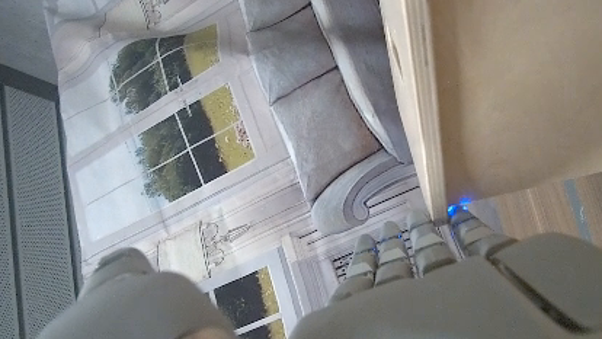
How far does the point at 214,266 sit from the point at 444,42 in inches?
23.73

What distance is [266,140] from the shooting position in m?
0.64

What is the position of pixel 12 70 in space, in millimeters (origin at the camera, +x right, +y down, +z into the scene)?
(-1163, -361, 1511)

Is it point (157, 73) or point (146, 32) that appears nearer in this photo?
point (157, 73)

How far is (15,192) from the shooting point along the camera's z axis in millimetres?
1335

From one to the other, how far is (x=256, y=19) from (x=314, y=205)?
401 mm

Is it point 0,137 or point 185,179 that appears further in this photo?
point 0,137

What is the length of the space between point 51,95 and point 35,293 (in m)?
0.80

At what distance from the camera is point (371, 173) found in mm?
566

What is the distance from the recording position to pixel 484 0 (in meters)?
0.12

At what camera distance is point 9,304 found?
1202 millimetres

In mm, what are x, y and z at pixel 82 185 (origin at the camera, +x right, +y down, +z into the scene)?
(-473, 37, 773)

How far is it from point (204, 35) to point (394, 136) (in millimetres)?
469

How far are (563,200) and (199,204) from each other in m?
0.60

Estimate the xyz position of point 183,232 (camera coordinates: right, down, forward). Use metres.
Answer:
(-0.234, 0.120, 0.686)

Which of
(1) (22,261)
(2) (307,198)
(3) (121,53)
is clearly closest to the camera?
(2) (307,198)

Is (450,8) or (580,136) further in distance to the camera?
(580,136)

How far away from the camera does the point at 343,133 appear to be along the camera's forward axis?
58.8 cm

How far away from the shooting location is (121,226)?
2.390 feet

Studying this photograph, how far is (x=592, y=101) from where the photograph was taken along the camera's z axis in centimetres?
13.4

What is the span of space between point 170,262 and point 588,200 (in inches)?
26.76

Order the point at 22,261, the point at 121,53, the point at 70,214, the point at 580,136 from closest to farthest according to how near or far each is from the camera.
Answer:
the point at 580,136, the point at 121,53, the point at 22,261, the point at 70,214

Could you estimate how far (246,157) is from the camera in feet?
2.14
